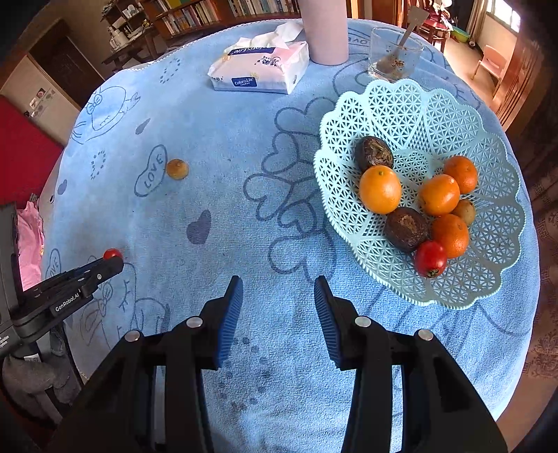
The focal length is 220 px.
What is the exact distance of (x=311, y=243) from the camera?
18.7cm

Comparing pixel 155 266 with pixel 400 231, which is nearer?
pixel 400 231

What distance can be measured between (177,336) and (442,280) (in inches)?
7.22

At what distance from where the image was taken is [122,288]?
8.62 inches

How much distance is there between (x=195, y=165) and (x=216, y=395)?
26.1 cm

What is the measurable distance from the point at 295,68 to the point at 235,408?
392 millimetres

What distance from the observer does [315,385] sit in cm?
15.0

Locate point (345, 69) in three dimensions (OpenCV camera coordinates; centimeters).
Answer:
(10.1, -23.3, 23.8)

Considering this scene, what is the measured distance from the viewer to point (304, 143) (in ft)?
0.704

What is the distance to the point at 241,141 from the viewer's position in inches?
9.23

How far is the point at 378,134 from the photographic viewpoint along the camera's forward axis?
188mm

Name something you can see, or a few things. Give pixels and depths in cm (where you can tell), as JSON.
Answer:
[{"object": "tissue pack", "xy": [259, 70], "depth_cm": 21.4}, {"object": "pink cylinder", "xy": [326, 31]}, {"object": "red tomato", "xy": [430, 259], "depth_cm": 12.8}, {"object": "light blue lattice fruit basket", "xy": [453, 115]}, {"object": "spoon", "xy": [394, 54]}]

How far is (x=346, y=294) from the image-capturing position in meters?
0.170

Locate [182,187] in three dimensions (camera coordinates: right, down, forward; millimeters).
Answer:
(-112, -49, 237)

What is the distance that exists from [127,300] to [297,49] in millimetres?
393

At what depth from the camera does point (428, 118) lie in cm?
16.7

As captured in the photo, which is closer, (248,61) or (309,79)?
(248,61)

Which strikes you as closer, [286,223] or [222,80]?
[286,223]
